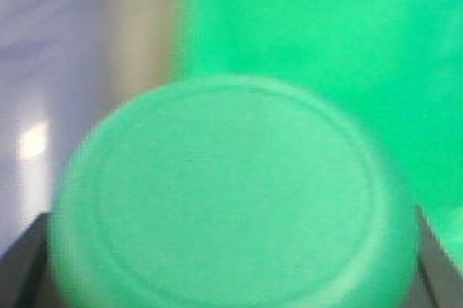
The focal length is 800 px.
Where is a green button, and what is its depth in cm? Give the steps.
Location: (233, 222)
Edges: (51, 233), (416, 233)
Apparent size = 416 − 51 = 365 px
Actual size ≈ 3.5 cm
Distance from the camera = focal length × actual size ÷ apparent size = 800 × 3.5 ÷ 365 = 7.7 cm
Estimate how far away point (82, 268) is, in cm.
7.3
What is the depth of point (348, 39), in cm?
35.4
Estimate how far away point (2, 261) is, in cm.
9.4
